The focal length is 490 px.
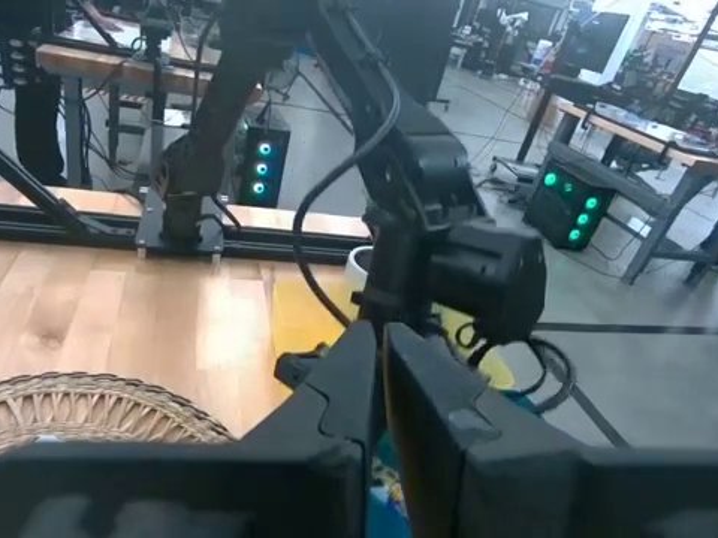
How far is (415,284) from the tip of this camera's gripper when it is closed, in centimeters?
26.3

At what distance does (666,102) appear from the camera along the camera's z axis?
143.05 inches

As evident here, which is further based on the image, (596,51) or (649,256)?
(596,51)

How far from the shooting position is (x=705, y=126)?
3472 mm

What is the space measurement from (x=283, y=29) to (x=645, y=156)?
12.573ft

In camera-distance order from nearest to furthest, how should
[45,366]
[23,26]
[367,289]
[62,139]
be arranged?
[367,289] < [45,366] < [23,26] < [62,139]

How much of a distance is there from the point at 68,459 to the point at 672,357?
3.124 meters

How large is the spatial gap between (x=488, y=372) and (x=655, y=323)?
2850mm

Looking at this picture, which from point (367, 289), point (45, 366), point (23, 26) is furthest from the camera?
point (23, 26)

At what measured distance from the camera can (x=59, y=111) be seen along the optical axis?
1.840 meters

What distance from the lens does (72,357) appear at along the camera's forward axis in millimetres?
492

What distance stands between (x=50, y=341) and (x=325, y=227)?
49.4 cm

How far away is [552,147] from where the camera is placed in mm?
3850

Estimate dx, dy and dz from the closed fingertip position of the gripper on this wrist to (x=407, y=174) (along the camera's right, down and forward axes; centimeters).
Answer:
(3.1, -8.7, 24.1)

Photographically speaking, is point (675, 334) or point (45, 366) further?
point (675, 334)

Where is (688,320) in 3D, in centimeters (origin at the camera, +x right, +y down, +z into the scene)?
(203.5, 32.0, 308.6)

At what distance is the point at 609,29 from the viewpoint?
3.790 m

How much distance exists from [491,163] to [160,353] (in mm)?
4789

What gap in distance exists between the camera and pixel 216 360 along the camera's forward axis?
0.547 metres

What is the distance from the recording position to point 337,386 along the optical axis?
0.238 feet

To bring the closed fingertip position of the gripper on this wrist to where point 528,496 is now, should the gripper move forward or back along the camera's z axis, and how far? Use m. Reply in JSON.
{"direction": "back", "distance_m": 0.066}

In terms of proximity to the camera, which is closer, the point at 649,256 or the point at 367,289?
the point at 367,289

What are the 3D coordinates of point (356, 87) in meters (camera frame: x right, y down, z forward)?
(-0.002, -0.147, 0.387)

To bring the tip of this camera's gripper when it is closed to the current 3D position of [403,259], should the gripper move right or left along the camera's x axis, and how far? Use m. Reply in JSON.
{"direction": "right", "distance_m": 0.029}

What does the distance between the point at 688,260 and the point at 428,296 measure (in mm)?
4017

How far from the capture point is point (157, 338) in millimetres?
551

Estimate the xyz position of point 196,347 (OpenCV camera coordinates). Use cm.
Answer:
(-19.2, 9.3, 55.5)
